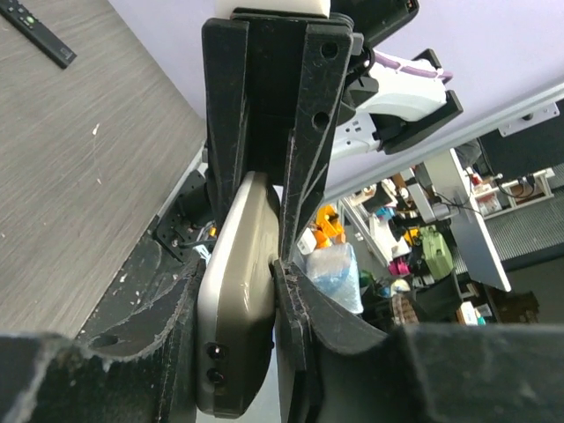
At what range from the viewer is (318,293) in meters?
0.103

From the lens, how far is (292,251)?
0.620ft

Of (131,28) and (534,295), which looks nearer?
(131,28)

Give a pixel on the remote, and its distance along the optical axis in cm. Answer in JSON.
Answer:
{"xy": [235, 308], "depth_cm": 10.2}

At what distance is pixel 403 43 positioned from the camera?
2.414 ft

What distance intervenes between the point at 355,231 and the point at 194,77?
903mm

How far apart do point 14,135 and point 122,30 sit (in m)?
0.378

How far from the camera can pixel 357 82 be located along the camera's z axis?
0.341 metres

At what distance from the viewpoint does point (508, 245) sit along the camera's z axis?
446.6cm

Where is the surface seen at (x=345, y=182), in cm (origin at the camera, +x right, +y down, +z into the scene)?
(14.9, -6.9, 93.4)

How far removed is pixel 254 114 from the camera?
208 mm

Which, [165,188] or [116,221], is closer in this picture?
[116,221]

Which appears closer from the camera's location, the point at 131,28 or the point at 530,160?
the point at 131,28

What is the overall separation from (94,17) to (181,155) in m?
0.287

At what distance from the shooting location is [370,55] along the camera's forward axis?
315 mm

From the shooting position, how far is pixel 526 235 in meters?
4.447

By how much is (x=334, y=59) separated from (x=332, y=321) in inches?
5.37

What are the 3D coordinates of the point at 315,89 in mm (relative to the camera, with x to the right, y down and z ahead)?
(16, -58, 183)
